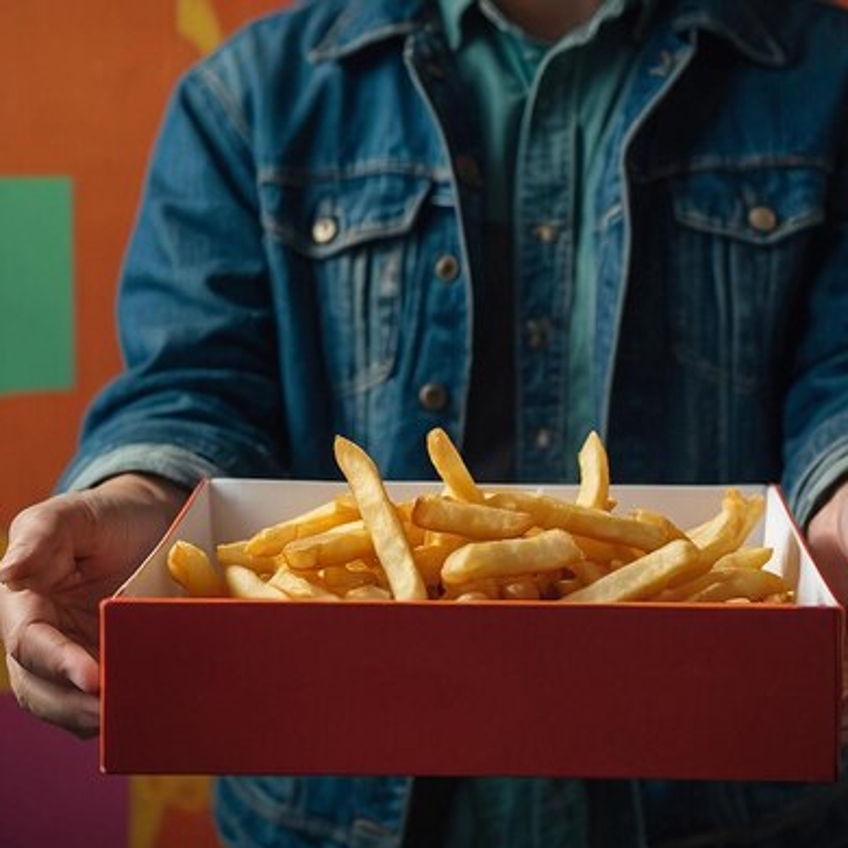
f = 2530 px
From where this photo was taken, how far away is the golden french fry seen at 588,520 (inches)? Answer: 49.1 inches.
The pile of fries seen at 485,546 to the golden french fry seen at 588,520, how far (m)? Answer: 0.083 metres.
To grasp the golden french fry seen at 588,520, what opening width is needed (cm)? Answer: 1.3 centimetres.
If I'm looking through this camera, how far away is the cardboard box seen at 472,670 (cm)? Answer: 115.2 centimetres.
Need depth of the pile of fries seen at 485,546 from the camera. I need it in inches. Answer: 46.6 inches.
